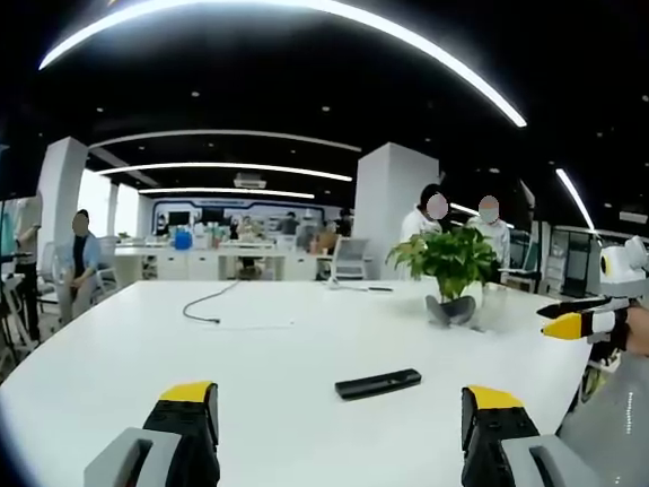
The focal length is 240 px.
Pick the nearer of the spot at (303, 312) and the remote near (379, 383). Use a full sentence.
Out of the spot at (303, 312) and the remote near (379, 383), closest to the camera is the remote near (379, 383).

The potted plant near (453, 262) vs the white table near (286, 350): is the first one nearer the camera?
No

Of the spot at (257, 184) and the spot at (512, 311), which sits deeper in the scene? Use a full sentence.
Of the spot at (257, 184) and the spot at (512, 311), the more remote from the camera is the spot at (257, 184).

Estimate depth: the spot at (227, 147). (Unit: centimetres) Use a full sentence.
The estimated depth of the spot at (227, 147) from the camera is 380.1 cm.

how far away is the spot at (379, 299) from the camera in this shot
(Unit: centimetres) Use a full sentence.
The picture puts the spot at (379, 299) at a depth of 91.2 cm.

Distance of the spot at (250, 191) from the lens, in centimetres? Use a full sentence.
The z-distance from the camera to the spot at (250, 191) is 501.9 cm.

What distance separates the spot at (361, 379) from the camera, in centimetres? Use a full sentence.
The z-distance from the camera to the spot at (361, 379) is 34.0 cm.

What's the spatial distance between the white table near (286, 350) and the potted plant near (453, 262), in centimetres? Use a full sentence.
The vector from the white table near (286, 350) to the potted plant near (453, 262) has a length of 56.6 cm.

